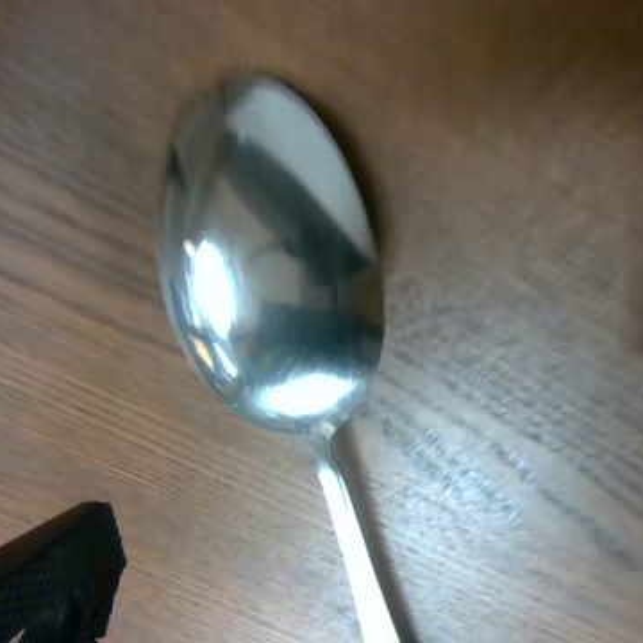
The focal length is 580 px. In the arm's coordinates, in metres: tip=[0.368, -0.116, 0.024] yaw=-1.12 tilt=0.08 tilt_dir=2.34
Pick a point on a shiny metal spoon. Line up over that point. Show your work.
Shiny metal spoon: at (270, 261)
Where the gripper would land: (402, 409)
Gap right in the image ~ -0.023 m
Gap up in the image ~ 0.037 m
Image right, in the arm's axes = (cos(yaw), sin(yaw)) = (cos(-1.12), sin(-1.12)) = (0.436, -0.900)
Image up, in the arm's axes = (-sin(yaw), cos(yaw)) = (0.900, 0.436)
Move = gap right * image right + gap up * image up = -0.023 * (0.436, -0.900) + 0.037 * (0.900, 0.436) = (0.023, 0.037) m
Target = tip + move = (0.368, -0.116) + (0.023, 0.037) = (0.391, -0.079) m
Distance to move = sqrt(0.023**2 + 0.037**2) = 0.044 m
Lined up before moving (within 0.02 m)? 0.044 >= 0.02, so no
